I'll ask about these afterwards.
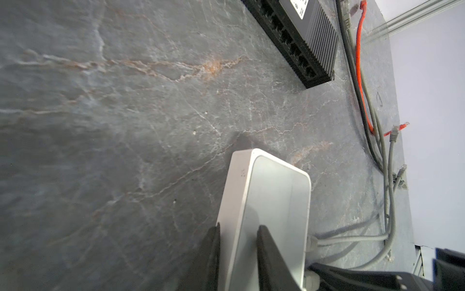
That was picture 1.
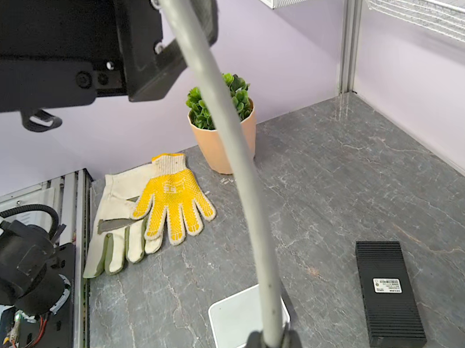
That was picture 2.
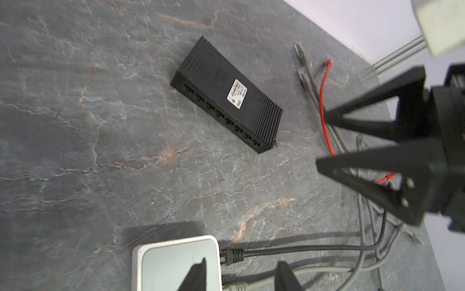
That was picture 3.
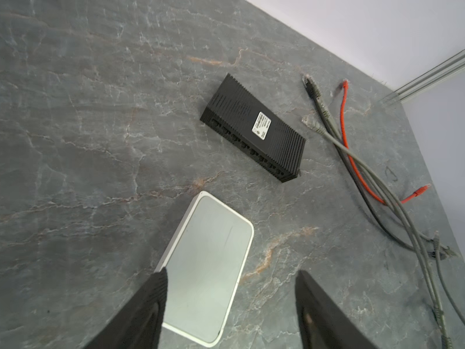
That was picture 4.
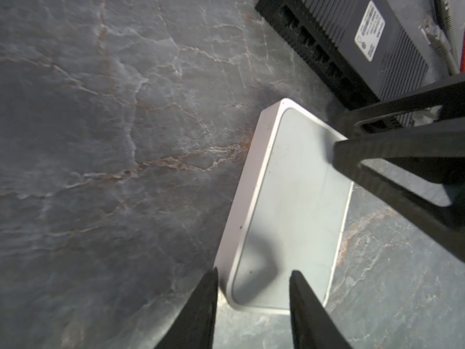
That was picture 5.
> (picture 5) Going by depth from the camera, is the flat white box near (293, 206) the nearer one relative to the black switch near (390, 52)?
Yes
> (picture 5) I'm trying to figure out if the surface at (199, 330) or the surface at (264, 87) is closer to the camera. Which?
surface at (199, 330)
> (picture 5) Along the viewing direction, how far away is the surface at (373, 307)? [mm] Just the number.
166
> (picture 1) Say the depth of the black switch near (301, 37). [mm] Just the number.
146
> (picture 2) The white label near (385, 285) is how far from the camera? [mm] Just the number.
398
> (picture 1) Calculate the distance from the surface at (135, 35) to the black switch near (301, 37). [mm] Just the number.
132
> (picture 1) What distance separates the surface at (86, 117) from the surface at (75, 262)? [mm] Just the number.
57
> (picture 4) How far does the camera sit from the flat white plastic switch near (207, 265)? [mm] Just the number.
174
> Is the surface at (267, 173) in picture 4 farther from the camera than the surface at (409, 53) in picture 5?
Yes
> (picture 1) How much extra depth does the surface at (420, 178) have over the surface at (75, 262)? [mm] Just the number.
453
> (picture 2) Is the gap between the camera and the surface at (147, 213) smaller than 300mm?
No
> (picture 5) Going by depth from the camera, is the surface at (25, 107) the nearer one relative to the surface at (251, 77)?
Yes
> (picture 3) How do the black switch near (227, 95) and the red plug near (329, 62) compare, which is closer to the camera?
black switch
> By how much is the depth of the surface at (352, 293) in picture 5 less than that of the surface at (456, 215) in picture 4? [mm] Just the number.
383
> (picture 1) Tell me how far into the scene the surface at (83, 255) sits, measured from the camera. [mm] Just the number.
69
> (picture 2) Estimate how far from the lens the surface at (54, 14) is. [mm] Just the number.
148
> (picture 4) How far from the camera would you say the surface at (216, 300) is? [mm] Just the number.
169
